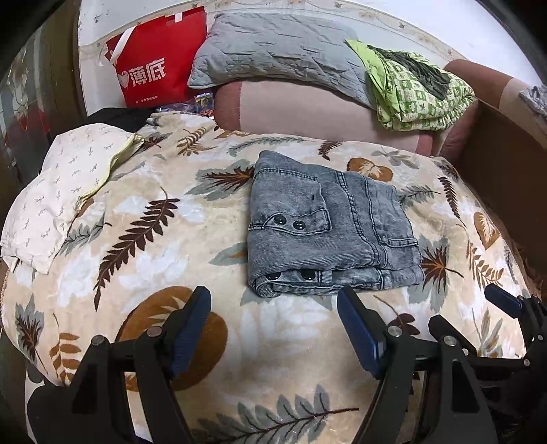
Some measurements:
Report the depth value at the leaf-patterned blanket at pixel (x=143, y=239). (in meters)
That's 0.256 m.
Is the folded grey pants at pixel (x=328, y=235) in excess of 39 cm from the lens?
no
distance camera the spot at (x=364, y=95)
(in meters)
Depth: 0.494 m.
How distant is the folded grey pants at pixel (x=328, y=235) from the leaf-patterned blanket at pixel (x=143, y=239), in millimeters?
About 244 mm.
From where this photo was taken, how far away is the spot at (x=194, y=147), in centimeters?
48.0 cm.
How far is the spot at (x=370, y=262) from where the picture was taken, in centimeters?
The spot at (x=370, y=262) sits about 20.6 cm away.
